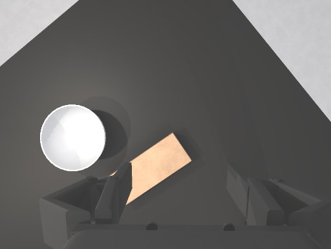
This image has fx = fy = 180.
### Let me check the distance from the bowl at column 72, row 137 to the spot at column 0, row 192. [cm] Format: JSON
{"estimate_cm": 26.1}

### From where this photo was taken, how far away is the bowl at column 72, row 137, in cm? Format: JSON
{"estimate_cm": 48.7}

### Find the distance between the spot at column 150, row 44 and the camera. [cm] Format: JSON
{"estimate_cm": 48.0}

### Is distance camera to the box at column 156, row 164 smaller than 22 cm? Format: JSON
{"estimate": false}

